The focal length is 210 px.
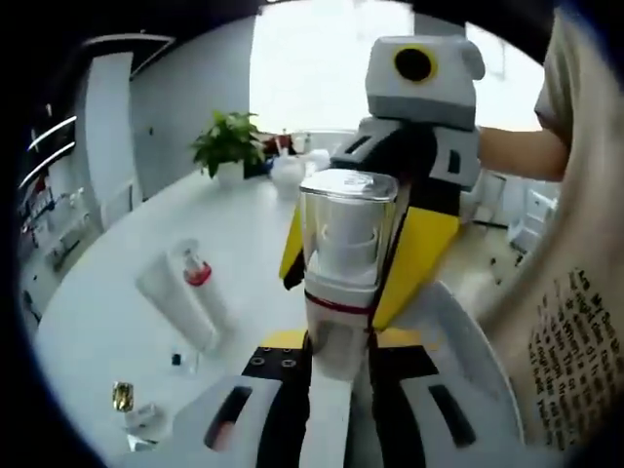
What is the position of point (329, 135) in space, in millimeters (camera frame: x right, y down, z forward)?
(-31, -1093, 1962)

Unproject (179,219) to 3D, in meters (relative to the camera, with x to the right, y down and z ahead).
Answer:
(-0.576, -0.077, 0.626)

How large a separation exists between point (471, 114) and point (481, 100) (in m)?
2.622

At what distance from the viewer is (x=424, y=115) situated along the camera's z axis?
0.357ft

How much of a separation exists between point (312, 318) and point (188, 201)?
978mm

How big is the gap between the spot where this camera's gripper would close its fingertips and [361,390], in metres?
0.200

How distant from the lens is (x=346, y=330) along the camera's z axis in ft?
0.246

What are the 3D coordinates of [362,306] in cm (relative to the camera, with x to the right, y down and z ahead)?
(1.0, 2.3, 6.7)

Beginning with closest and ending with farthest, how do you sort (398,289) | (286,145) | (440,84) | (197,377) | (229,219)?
(398,289) < (440,84) < (197,377) < (229,219) < (286,145)

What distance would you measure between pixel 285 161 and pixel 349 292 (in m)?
0.714

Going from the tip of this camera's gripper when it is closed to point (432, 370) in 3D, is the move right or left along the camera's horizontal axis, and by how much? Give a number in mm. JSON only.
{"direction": "right", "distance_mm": 41}

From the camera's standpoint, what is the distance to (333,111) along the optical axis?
1912mm

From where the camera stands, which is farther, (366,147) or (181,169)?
(181,169)

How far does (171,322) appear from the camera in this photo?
0.183 m

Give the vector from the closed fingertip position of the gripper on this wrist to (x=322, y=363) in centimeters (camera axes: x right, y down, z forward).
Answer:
(-0.3, 1.4, -2.9)

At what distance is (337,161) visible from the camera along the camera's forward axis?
0.361 feet

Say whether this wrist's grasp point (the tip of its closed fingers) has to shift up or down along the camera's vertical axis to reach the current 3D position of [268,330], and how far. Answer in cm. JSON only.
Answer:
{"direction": "down", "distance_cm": 10.1}

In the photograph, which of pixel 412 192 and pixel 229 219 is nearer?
pixel 412 192

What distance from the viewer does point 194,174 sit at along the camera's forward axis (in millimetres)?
1187

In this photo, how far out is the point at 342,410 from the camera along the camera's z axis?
207mm

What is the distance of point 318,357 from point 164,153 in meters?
3.330

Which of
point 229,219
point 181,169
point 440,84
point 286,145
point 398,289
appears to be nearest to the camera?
point 398,289

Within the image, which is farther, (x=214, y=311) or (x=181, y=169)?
(x=181, y=169)

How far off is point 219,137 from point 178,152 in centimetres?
220.1

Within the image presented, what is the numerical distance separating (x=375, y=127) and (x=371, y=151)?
34mm

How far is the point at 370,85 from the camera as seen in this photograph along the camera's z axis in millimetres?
112

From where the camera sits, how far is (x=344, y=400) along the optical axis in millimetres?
221
